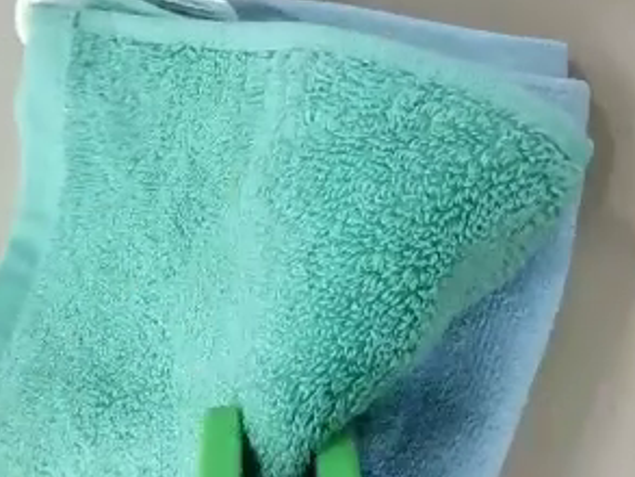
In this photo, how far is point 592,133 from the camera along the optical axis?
0.195m

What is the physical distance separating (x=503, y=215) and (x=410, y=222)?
1.9 centimetres

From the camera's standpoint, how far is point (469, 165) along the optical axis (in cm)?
14.8

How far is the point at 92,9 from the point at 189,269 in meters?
0.081

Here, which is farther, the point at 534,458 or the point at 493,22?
the point at 534,458

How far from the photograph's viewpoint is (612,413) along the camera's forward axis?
0.675 ft

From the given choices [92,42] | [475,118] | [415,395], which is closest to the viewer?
[475,118]

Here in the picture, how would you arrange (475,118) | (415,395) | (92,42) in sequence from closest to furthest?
(475,118)
(415,395)
(92,42)

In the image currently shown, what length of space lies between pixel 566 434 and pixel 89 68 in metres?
0.172

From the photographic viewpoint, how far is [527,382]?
0.643 feet

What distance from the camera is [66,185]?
0.727ft

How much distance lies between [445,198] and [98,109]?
110 mm

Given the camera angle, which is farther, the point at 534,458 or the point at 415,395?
the point at 534,458

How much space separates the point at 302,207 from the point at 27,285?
0.126 m

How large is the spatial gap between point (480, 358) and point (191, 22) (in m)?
0.114

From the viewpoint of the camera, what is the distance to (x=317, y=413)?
0.149 meters

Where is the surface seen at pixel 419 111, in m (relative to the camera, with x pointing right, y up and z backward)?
(0.020, 0.024, -0.148)

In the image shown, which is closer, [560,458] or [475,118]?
[475,118]

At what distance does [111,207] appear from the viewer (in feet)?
0.701

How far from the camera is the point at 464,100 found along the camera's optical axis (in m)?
0.148

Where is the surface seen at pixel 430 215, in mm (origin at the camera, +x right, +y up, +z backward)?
(21, 4, -148)

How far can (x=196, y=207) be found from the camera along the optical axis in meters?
0.202

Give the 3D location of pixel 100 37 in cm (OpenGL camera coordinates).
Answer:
(-6.0, 5.7, -21.1)
